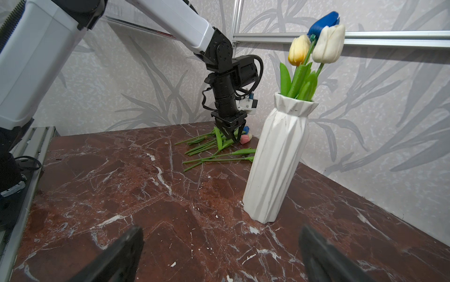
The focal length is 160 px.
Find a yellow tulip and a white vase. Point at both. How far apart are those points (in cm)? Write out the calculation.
Yellow tulip: at (300, 44), depth ≈ 25.8 cm
White vase: at (285, 133), depth ≈ 26.6 cm
Offset in the image plane ≈ 13.8 cm
Depth offset = 26.6 - 25.8 = 0.8 cm
Straight-line distance = √(offset in the image plane² + depth offset²) = √(13.8² + 0.8²) = 13.8 cm
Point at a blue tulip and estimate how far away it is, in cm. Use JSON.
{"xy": [330, 20], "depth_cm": 22.2}
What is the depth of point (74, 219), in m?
0.282
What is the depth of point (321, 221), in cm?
36.3
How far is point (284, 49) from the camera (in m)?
0.634
